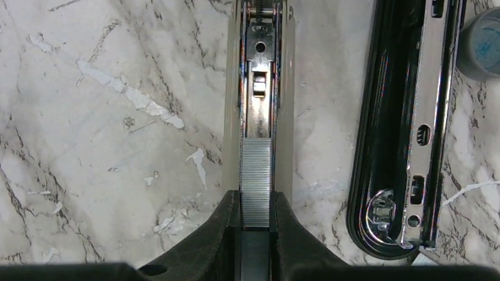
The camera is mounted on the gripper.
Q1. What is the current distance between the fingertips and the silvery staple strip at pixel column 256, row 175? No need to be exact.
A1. approx 0.01 m

